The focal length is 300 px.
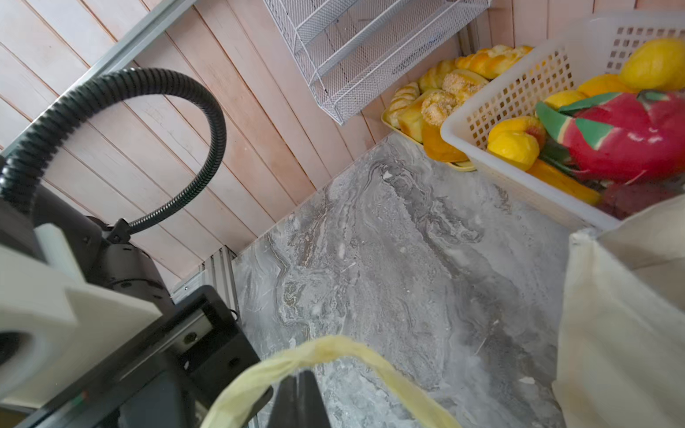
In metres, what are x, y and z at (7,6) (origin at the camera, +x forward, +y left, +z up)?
(0.377, 0.510, 0.299)

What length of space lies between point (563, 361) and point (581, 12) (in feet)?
1.722

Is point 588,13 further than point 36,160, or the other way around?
point 588,13

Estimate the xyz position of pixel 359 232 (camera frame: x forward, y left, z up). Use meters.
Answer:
(0.567, -0.026, -0.033)

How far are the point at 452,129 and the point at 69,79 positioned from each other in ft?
2.096

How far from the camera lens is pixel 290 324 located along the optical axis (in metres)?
0.505

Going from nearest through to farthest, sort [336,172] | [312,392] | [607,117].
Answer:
[312,392] < [607,117] < [336,172]

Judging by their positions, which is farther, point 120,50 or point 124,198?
point 124,198

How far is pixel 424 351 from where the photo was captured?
398mm

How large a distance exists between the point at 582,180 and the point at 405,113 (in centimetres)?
31.5

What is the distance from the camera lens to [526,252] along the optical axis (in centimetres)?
42.4

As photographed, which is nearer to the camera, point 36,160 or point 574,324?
point 36,160

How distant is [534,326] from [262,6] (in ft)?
2.017

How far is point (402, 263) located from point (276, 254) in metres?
0.279

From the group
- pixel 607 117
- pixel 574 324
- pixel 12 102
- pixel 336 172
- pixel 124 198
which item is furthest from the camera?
pixel 336 172

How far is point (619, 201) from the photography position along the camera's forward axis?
347 millimetres

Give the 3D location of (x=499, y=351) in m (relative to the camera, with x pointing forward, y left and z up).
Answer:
(0.369, -0.173, -0.147)

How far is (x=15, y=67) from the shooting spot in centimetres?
40.7

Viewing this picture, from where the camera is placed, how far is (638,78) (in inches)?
16.33

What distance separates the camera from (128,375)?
0.097 m

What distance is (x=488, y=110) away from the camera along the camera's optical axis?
19.34 inches

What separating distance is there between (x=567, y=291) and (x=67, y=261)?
22.7 cm

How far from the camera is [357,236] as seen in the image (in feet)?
1.857
